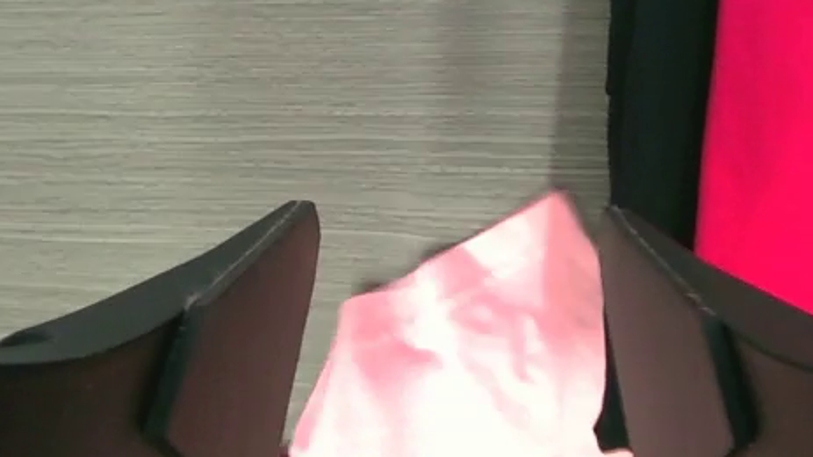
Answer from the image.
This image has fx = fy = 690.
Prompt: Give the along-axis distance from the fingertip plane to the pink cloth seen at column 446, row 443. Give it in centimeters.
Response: 1.2 centimeters

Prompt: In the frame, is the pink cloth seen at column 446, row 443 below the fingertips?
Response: yes

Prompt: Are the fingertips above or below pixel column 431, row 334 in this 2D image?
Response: above

